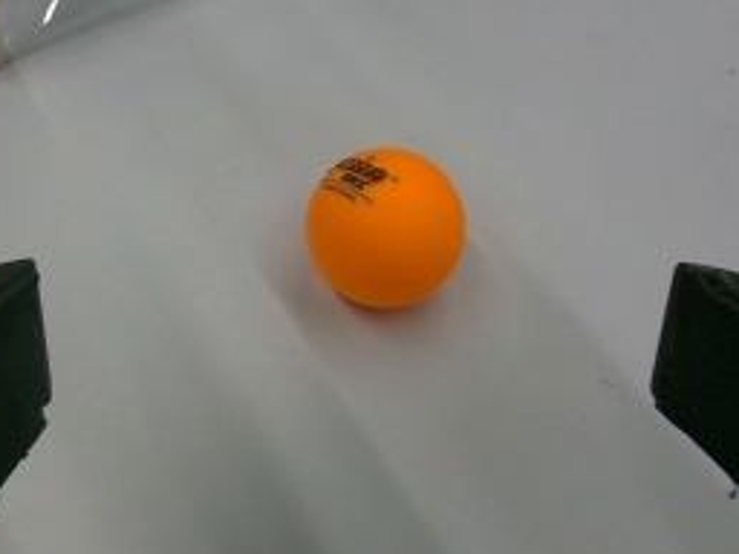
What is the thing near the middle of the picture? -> It looks like an orange ping-pong ball with printing on it.
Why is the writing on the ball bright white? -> The writing on the ball is actually dark, not white.
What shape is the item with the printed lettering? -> It is round, like a sphere.
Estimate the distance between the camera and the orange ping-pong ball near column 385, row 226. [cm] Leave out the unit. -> 14.0
